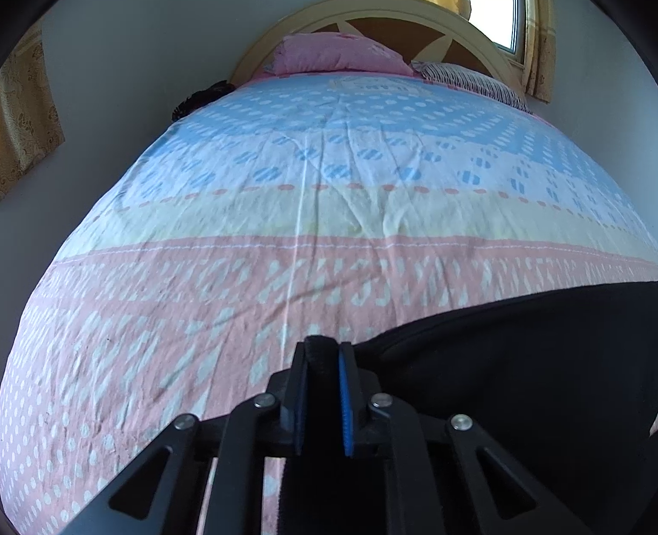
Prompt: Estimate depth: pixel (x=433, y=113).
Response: I'd estimate 41.7 cm.

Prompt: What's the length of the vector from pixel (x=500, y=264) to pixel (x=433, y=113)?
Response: My estimate is 41.2 cm.

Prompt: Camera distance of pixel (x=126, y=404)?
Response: Somewhere near 8.9 cm.

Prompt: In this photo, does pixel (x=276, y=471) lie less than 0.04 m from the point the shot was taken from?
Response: no

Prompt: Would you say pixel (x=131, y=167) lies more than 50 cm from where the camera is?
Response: no

